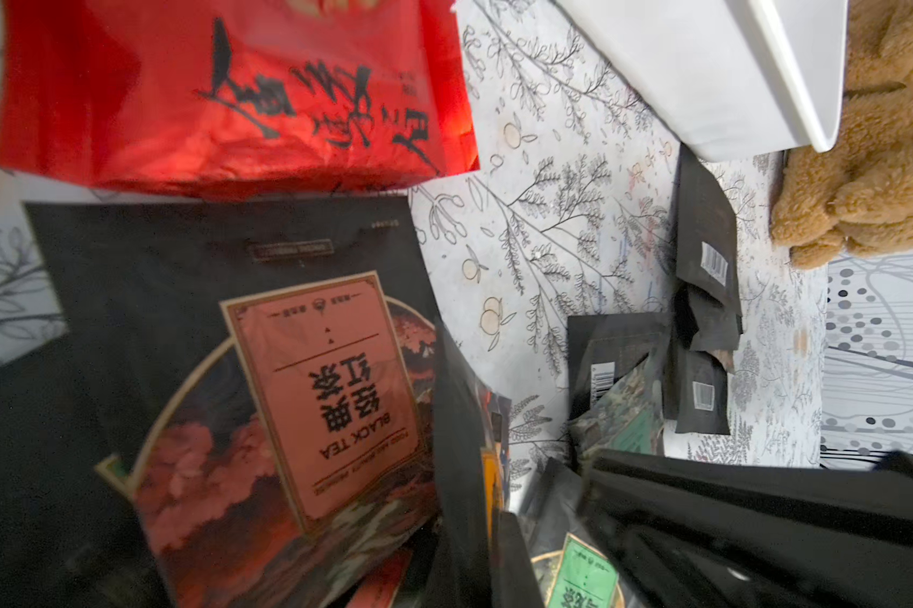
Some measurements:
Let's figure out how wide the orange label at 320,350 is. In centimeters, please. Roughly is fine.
4 centimeters, roughly.

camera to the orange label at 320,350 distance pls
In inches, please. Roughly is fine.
About 3 inches from the camera.

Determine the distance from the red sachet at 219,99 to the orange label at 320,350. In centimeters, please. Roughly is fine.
It's about 5 centimeters.

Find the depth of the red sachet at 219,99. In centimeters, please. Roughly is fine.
About 6 centimeters.

